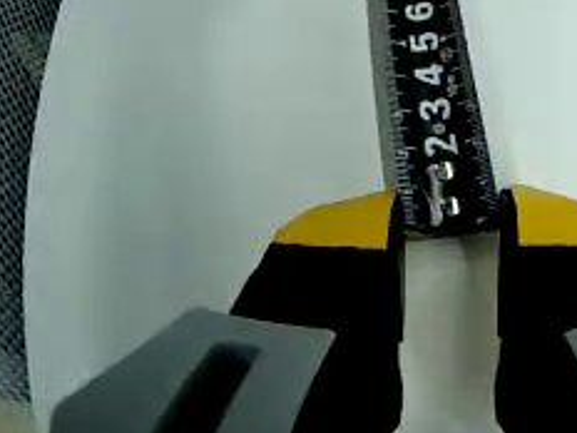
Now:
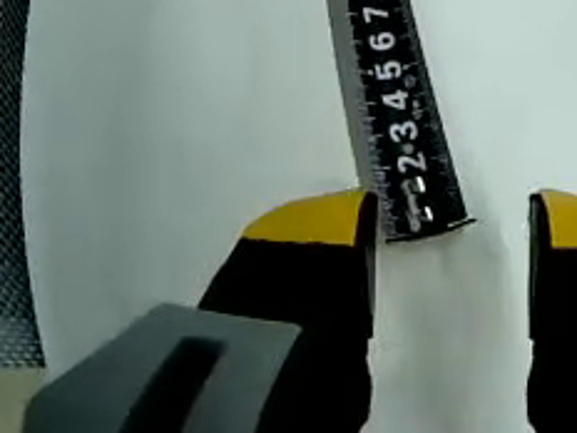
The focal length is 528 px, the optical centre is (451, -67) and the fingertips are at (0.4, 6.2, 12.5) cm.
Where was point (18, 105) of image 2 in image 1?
[33, 123]
